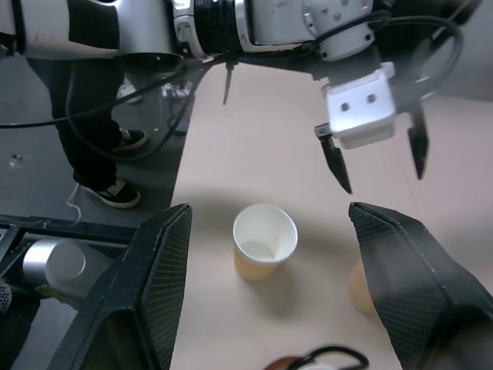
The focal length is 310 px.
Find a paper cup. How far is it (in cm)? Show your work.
Position in the image: (264, 230)
Opposite edges: (264, 204), (266, 276)
Apparent size = √((266 - 264)² + (276 - 204)²) = 72 px
True size ≈ 8.5 cm
Depth = focal length · true size / apparent size = 310 · 8.5 / 72 = 36.6 cm
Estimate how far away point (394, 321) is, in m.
0.075
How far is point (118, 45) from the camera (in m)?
0.264
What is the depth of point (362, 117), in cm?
22.3
